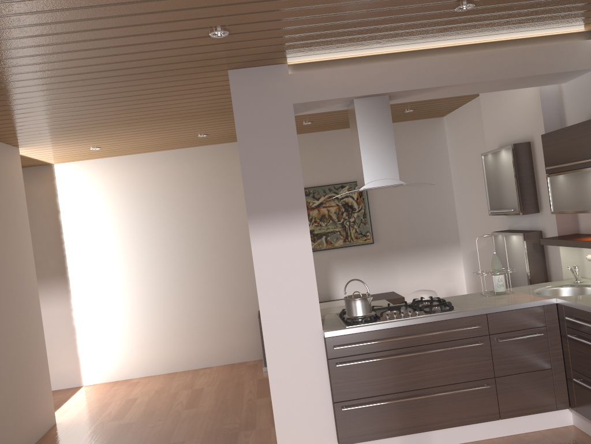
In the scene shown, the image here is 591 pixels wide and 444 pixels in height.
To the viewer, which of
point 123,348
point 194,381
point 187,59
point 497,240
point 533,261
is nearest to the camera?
point 187,59

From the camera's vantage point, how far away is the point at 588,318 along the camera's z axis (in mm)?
3130

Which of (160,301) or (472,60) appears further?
(160,301)

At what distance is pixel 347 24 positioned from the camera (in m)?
2.85

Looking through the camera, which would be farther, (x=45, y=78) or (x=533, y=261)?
(x=533, y=261)

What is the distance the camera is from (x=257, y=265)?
3.40 meters

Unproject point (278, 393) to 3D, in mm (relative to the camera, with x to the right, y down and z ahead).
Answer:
(-113, 1140, 3411)

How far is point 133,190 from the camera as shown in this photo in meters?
6.24

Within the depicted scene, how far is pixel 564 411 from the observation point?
3.54 meters

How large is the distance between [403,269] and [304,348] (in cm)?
331

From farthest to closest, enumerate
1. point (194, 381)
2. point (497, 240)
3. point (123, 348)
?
point (123, 348) > point (194, 381) > point (497, 240)

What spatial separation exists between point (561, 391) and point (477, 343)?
0.69 m

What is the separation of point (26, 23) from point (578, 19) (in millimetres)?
3229

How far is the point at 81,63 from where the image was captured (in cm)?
292

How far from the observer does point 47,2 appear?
7.02 feet

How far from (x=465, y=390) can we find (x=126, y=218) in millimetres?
4427

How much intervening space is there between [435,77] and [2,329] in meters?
3.93

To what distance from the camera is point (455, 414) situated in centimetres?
341

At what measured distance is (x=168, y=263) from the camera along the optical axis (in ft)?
20.6

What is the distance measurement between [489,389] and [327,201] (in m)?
3.38

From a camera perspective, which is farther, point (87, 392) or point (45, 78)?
point (87, 392)

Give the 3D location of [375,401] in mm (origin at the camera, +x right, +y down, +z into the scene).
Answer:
(527, 1181, 3374)

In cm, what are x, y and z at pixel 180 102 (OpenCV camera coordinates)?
(-91, -95, 405)
